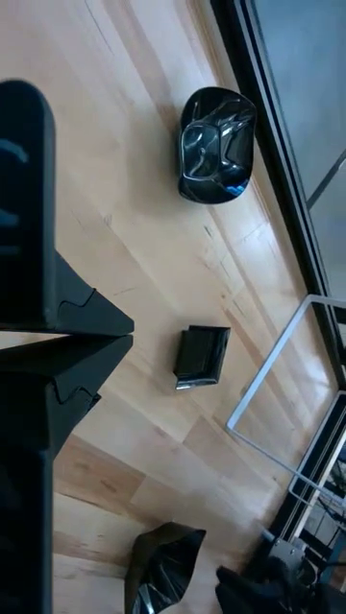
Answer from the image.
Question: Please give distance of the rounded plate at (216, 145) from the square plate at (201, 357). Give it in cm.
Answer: 19.5 cm

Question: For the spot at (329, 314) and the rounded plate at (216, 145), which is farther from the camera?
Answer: The spot at (329, 314)

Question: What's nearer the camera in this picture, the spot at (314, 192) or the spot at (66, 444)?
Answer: The spot at (66, 444)

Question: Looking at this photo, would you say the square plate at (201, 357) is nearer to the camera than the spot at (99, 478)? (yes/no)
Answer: No

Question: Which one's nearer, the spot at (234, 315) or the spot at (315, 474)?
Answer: The spot at (234, 315)

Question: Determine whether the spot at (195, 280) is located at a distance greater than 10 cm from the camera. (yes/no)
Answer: Yes

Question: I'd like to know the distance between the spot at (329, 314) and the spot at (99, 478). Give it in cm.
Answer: 39.9 cm

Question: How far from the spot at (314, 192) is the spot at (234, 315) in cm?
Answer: 209.8 cm

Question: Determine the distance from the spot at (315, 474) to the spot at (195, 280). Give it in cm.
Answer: 53.2 cm

